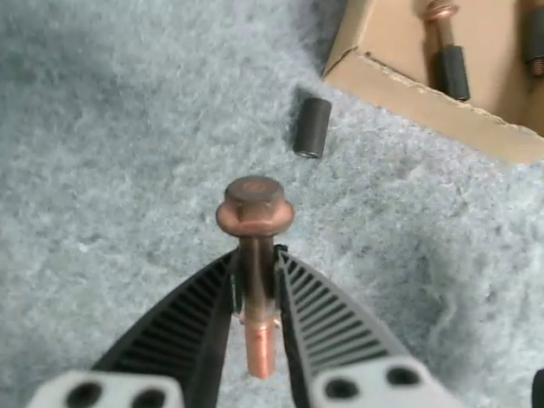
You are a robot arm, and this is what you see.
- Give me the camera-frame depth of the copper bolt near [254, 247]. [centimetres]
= 11.9
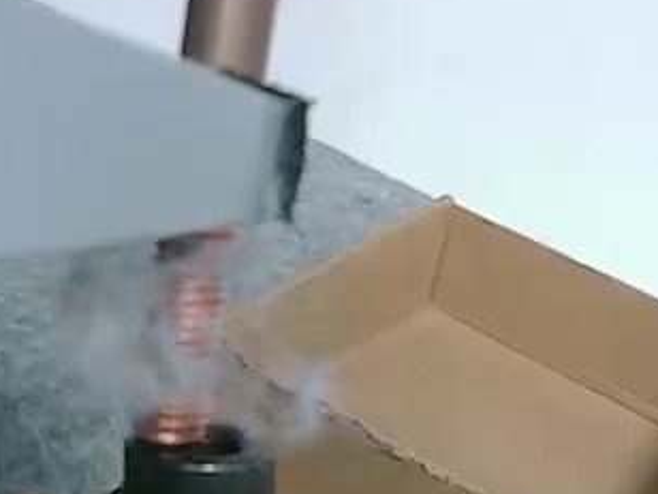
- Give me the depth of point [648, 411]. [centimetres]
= 37.8
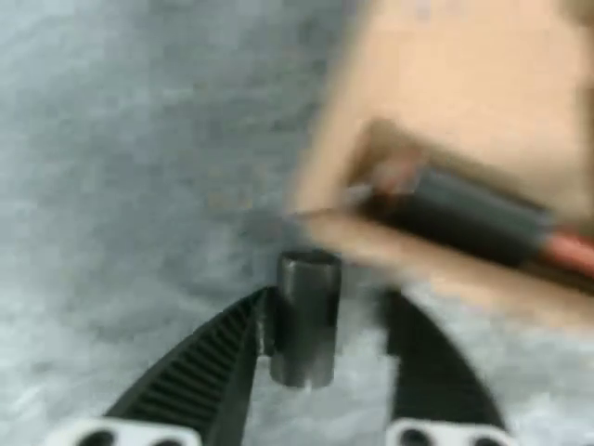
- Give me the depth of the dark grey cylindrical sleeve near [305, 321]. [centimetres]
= 10.2
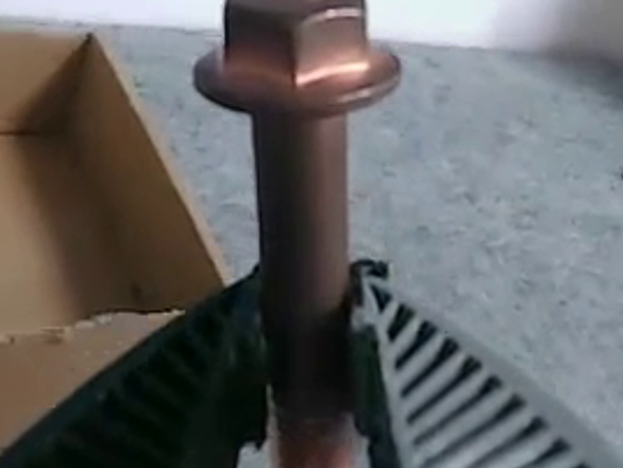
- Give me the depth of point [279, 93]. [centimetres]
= 10.6
